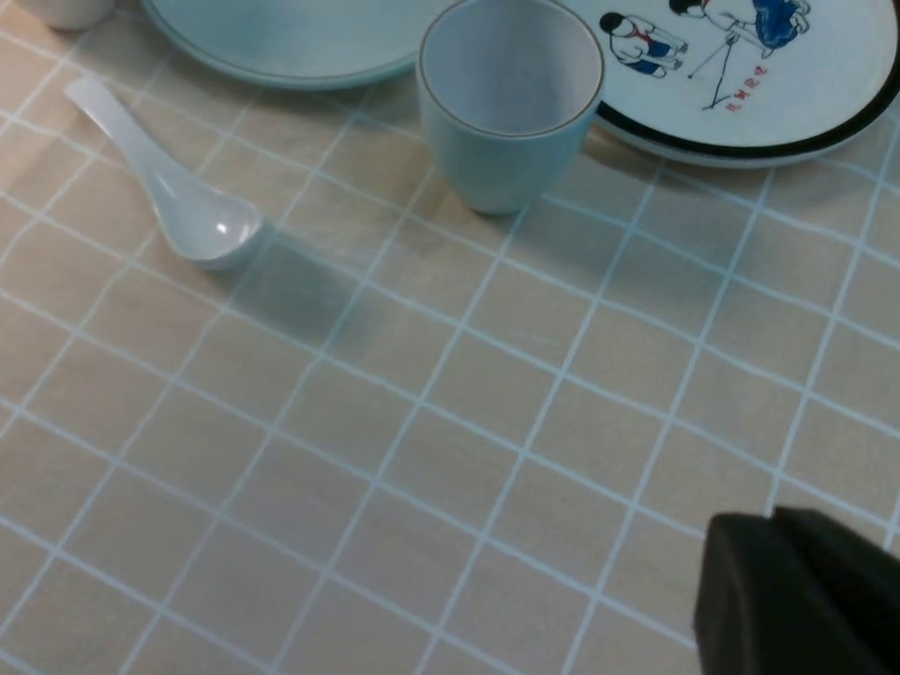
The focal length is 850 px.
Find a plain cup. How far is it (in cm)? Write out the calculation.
Location: (509, 64)
Opposite edges: (420, 107), (596, 107)
Span in pixels = 596 - 420 = 176 px
Actual span ≈ 6.8 cm
Distance from the camera = focal length × actual span / span in pixels = 850 × 6.8 / 176 = 32.8 cm
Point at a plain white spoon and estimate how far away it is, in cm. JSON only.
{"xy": [209, 218], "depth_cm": 37.9}
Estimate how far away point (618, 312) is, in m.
0.376
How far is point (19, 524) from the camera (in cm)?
33.0
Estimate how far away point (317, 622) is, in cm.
32.0
